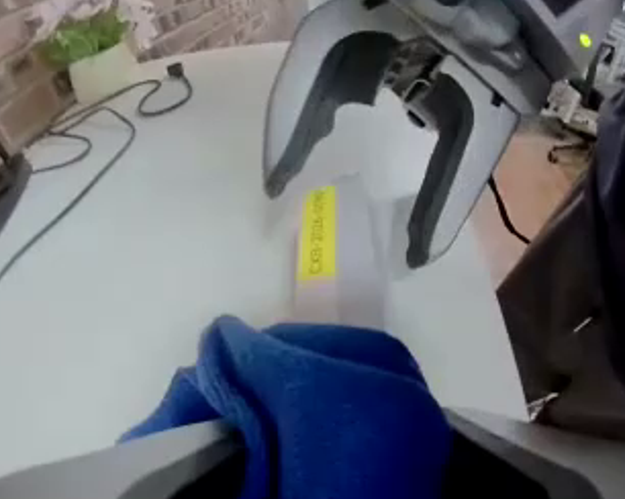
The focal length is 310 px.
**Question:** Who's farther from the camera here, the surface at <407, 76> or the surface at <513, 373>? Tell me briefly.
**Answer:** I think the surface at <407, 76>.

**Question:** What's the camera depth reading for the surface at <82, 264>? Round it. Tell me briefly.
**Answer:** About 0.21 meters from the camera.

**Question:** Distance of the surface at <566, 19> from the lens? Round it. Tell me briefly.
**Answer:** Maybe 0.09 meters.

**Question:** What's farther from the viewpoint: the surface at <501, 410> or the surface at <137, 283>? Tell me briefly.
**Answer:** the surface at <137, 283>

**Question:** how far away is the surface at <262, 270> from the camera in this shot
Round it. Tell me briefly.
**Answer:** 0.19 meters.

